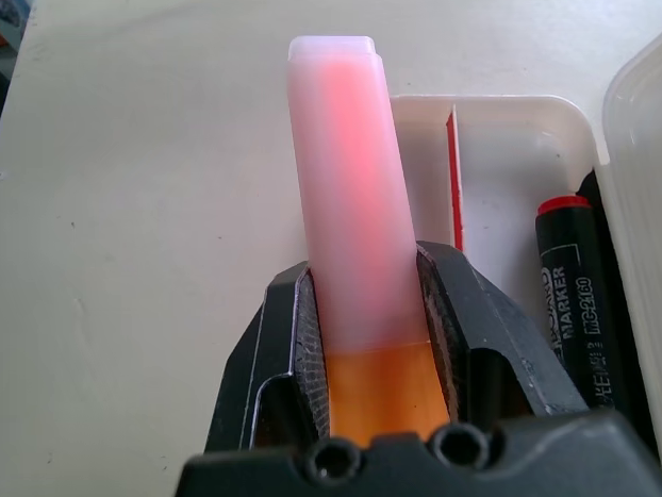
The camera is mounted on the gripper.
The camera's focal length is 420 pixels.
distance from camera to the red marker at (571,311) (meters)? 0.125 meters
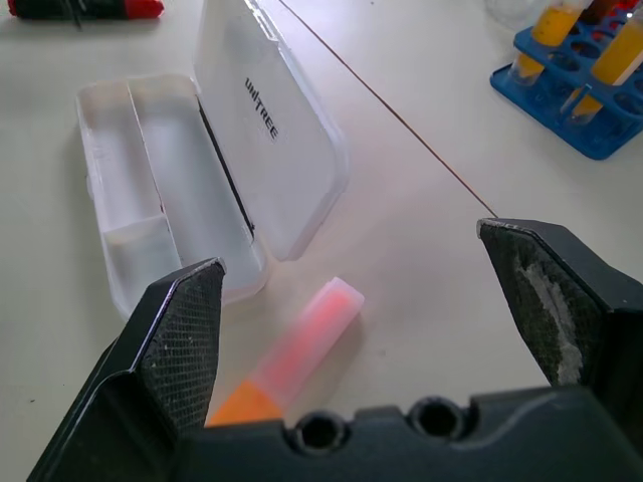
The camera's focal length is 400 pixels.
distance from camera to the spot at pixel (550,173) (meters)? 0.351 meters
